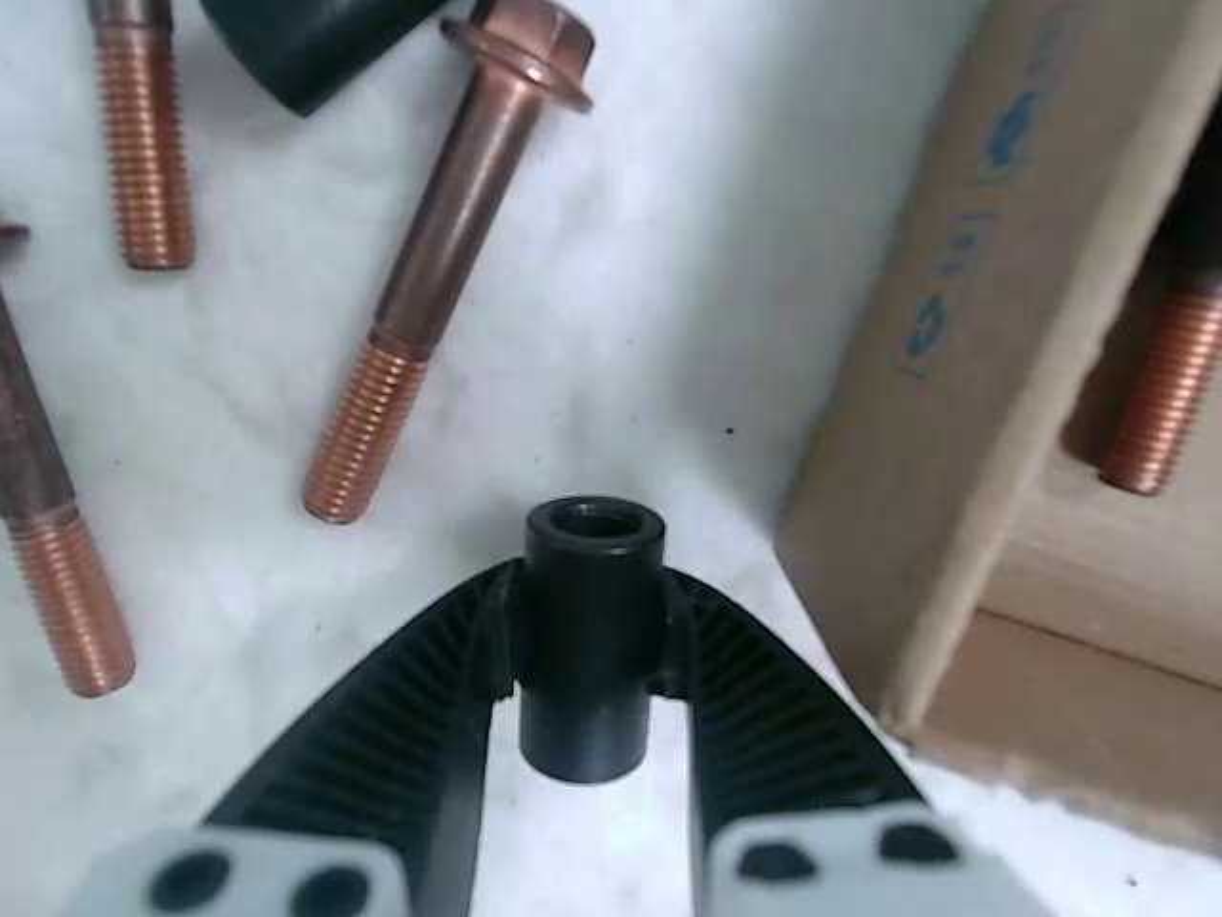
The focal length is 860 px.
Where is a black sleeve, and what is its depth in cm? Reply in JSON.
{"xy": [583, 658], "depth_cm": 11.5}
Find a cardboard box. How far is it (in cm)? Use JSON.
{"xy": [1011, 344], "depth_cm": 8.2}
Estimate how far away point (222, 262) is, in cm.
12.5
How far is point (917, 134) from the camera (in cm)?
12.2
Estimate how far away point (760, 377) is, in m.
0.130
